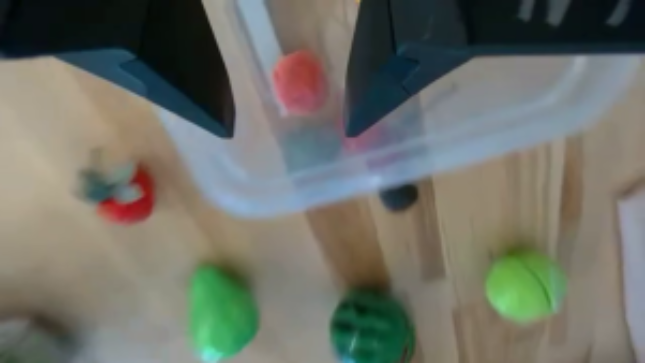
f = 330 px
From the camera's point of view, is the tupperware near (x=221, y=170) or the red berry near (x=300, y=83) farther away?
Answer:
The tupperware.
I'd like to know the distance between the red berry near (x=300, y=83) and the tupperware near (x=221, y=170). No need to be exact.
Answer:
Approximately 8 centimeters.
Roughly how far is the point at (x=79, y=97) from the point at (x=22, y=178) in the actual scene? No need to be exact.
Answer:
Approximately 7 centimeters.
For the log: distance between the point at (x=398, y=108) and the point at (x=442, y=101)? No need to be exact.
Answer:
Approximately 3 centimeters.
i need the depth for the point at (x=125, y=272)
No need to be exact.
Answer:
Approximately 24 centimeters.
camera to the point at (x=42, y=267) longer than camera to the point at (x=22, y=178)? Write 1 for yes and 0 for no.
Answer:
1
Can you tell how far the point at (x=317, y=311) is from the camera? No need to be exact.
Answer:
Approximately 27 centimeters.
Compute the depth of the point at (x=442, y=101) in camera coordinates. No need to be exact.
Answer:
Approximately 19 centimeters.
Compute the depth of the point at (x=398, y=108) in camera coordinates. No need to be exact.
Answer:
Approximately 19 centimeters.
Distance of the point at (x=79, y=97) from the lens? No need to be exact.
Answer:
Approximately 18 centimeters.
